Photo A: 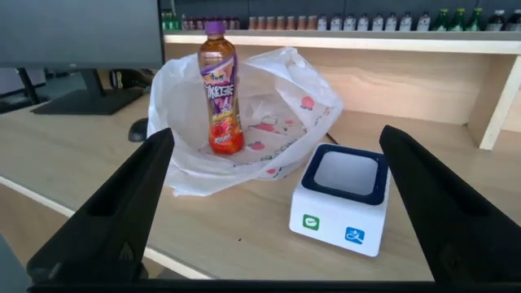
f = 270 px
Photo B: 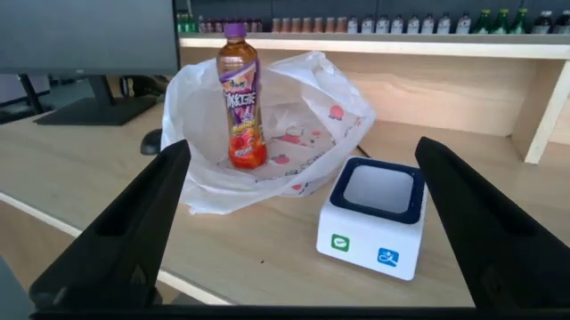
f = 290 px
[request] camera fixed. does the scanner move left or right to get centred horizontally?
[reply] Left
